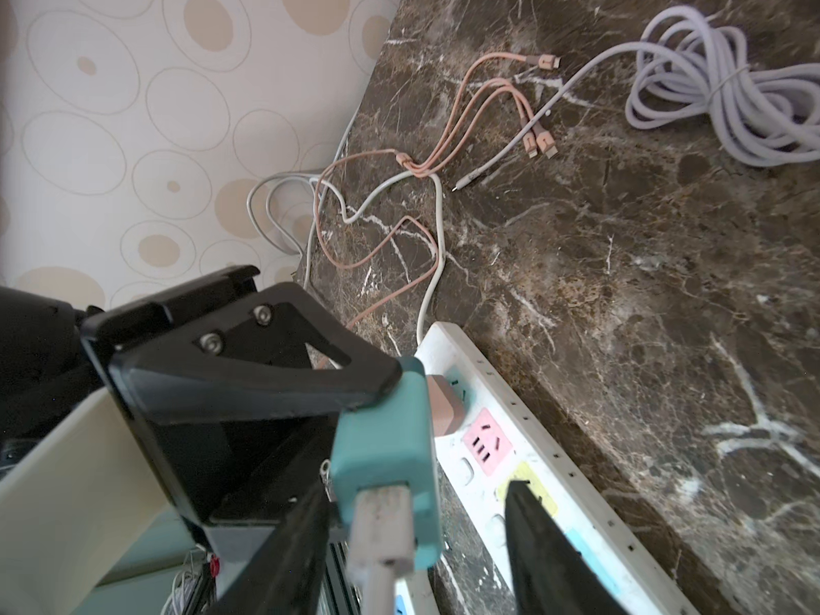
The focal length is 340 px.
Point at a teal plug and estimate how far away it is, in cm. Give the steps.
Location: (387, 442)
Endpoints: (328, 469), (436, 462)
Size in pixels = √((436 − 328)² + (469 − 462)²) = 108 px
True size ≈ 2.6 cm
Depth = focal length × true size / size in pixels = 340 × 2.6 / 108 = 8.2 cm
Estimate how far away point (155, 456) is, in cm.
12.1
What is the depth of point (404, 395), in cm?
10.0
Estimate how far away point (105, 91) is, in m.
0.460
